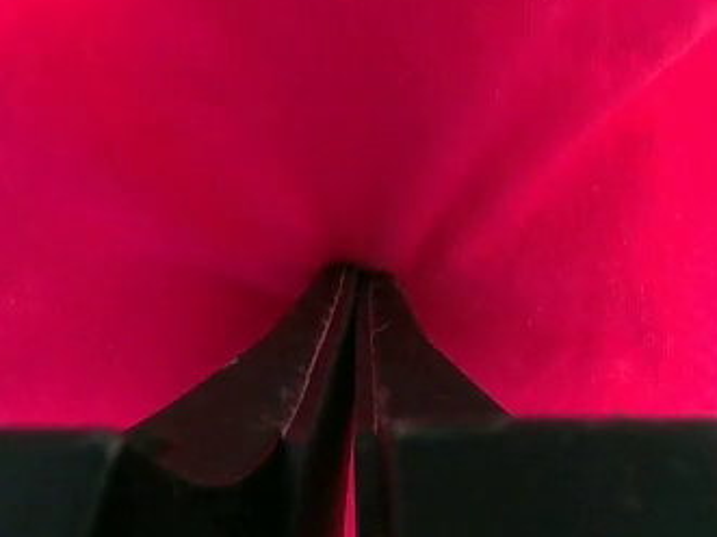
pixel x=616, y=386 camera depth ... 5.9 inches
pixel x=352, y=167 camera depth ... 5.4 inches
pixel x=616, y=330 camera depth ... 5.8 inches
pixel x=397, y=328 camera depth ... 4.4 inches
pixel x=607, y=72 camera depth ... 5.2 inches
